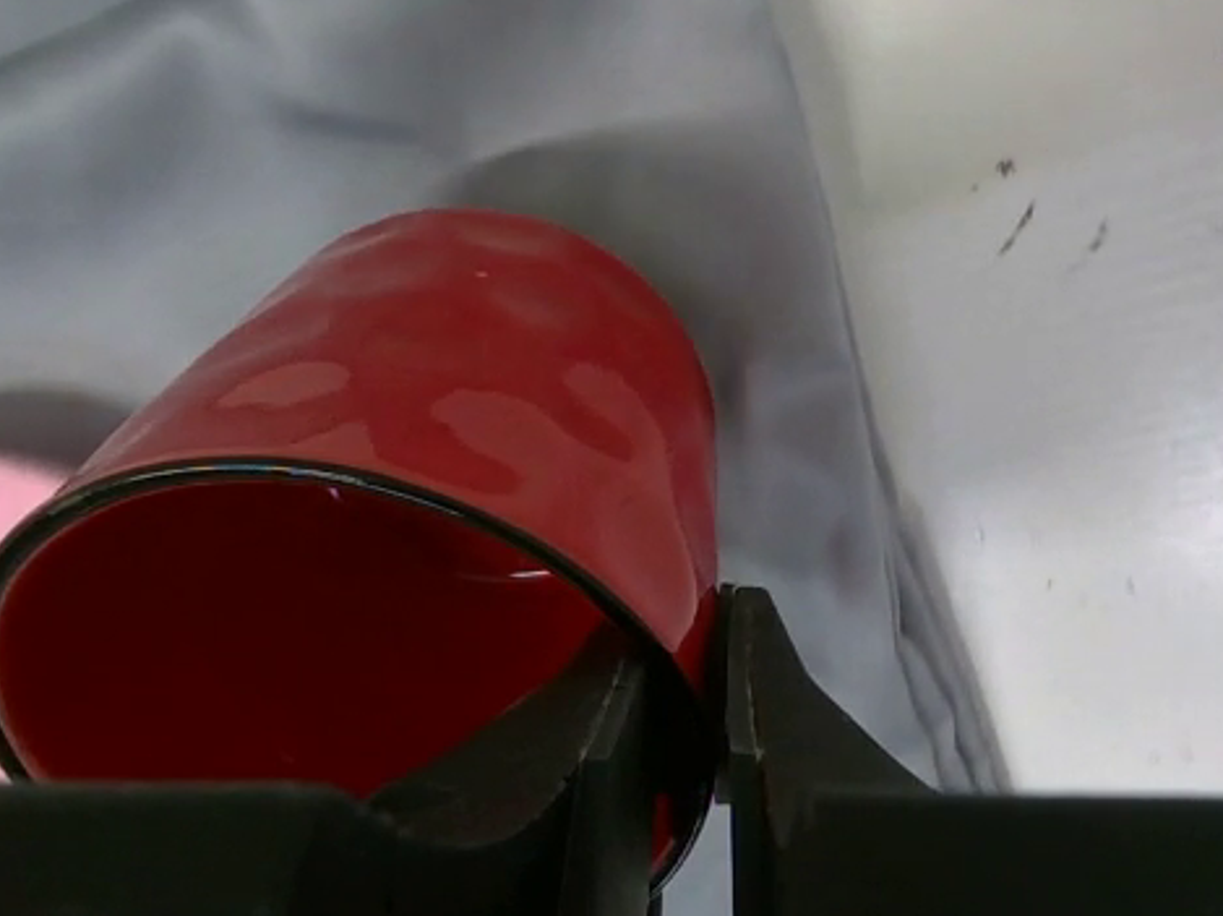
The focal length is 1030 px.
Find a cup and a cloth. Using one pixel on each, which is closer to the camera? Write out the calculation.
Cup: pixel (434, 473), depth ~ 10.7 cm
Cloth: pixel (168, 74), depth ~ 19.4 cm
Compare the depths: 10.7 < 19.4
Answer: cup
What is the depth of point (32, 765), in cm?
12.5
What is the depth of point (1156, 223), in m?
0.184
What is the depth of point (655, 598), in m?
0.119
